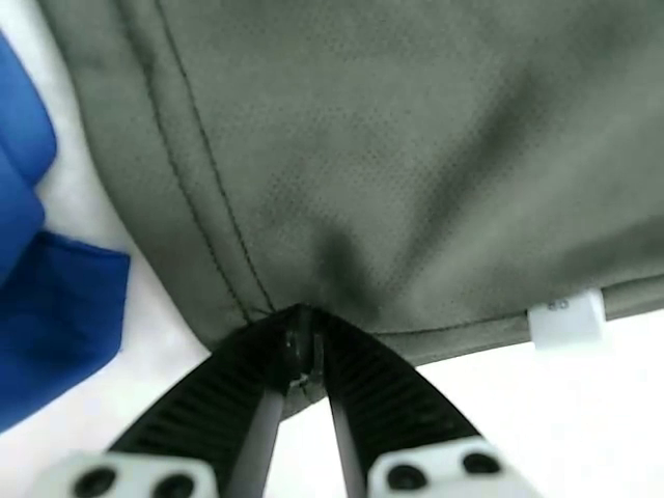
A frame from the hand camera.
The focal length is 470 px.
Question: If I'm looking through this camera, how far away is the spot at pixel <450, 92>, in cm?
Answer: The camera is 11.8 centimeters from the spot at pixel <450, 92>.

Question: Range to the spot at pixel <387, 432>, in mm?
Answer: 87 millimeters or so.

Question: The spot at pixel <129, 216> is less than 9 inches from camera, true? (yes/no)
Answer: yes

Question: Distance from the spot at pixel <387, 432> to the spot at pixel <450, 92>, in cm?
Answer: About 8.2 centimeters.

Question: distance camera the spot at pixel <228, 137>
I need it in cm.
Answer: Estimated at 12.1 centimeters.

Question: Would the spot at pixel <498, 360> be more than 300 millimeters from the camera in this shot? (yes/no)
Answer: no

